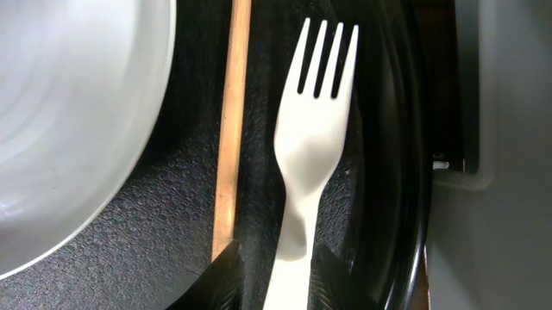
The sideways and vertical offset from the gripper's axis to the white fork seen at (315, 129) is 15 mm right and 37 mm up.
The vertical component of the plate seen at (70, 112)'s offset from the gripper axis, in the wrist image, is 43 mm up.
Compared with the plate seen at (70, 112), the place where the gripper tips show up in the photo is lower.
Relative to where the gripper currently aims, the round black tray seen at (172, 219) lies 40 mm left and 1 mm up.
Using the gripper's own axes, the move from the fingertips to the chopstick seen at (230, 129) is 16 mm left, 37 mm up and 24 mm forward.
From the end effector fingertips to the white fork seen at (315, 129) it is 47 mm.
